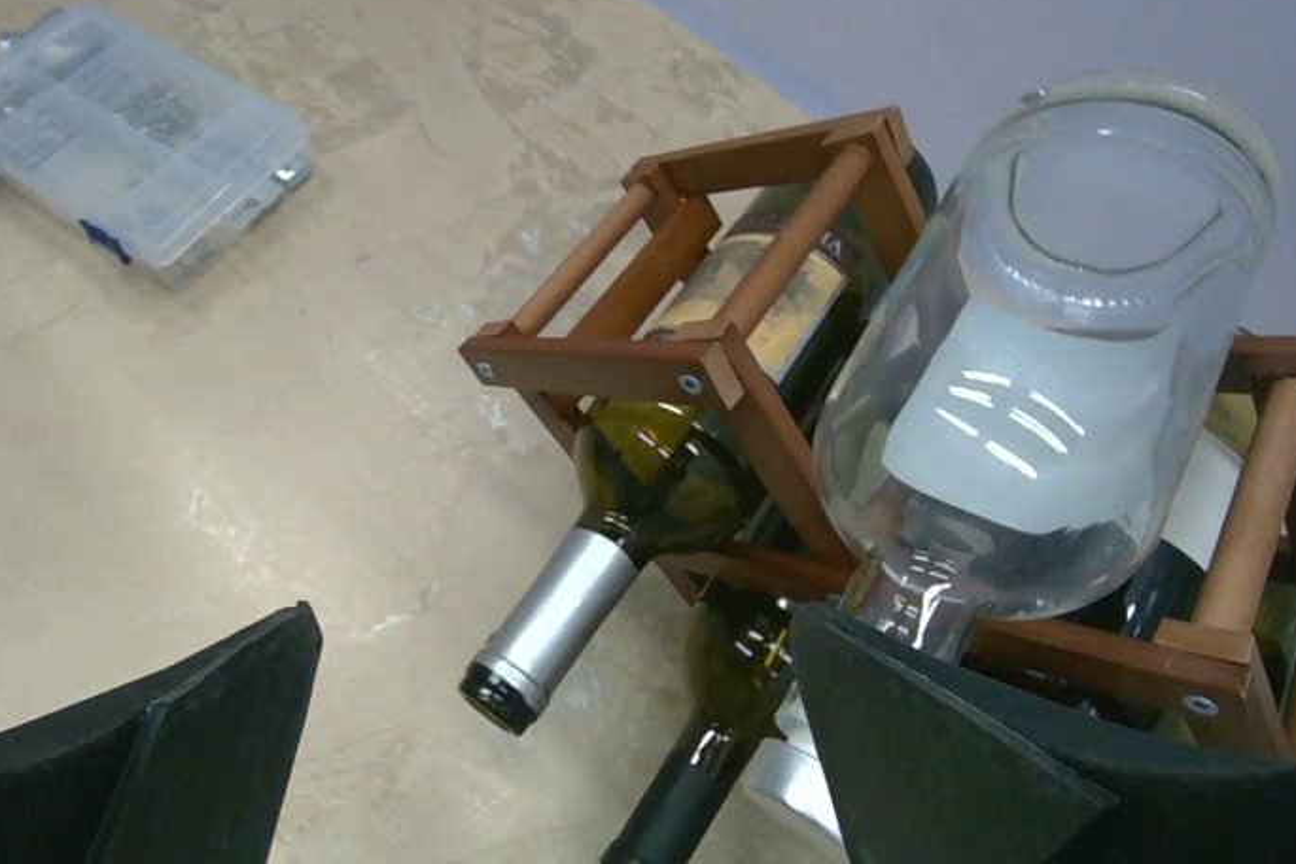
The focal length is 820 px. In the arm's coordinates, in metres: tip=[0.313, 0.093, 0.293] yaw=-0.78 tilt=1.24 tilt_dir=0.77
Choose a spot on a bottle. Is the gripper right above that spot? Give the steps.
Bottle: at (672, 490)
Spot straight below the gripper: (528, 732)
Error right in the image: about 0.049 m
Error up in the image: about 0.078 m
Image right, in the arm's axes = (cos(yaw), sin(yaw)) = (cos(-0.78), sin(-0.78)) = (0.711, -0.703)
Image up, in the arm's axes = (-sin(yaw), cos(yaw)) = (0.703, 0.711)
Move = error right * image right + error up * image up = 0.049 * (0.711, -0.703) + 0.078 * (0.703, 0.711) = (0.090, 0.021) m
New position = tip + move = (0.313, 0.093) + (0.090, 0.021) = (0.403, 0.114) m
Length of the move = sqrt(0.090^2 + 0.021^2) = 0.092 m
Lined up (within 0.02 m)? 0.092 >= 0.02, so no
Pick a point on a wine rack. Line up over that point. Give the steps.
Wine rack: at (1190, 673)
Spot straight below the gripper: (528, 732)
Error right in the image: about 0.163 m
Error up in the image: about 0.003 m
Image right, in the arm's axes = (cos(yaw), sin(yaw)) = (cos(-0.78), sin(-0.78)) = (0.711, -0.703)
Image up, in the arm's axes = (-sin(yaw), cos(yaw)) = (0.703, 0.711)
Move = error right * image right + error up * image up = 0.163 * (0.711, -0.703) + 0.003 * (0.703, 0.711) = (0.118, -0.112) m
New position = tip + move = (0.313, 0.093) + (0.118, -0.112) = (0.431, -0.019) m
Length of the move = sqrt(0.118^2 + (-0.112)^2) = 0.163 m
Lined up to begin with (within 0.02 m)? 0.163 >= 0.02, so no
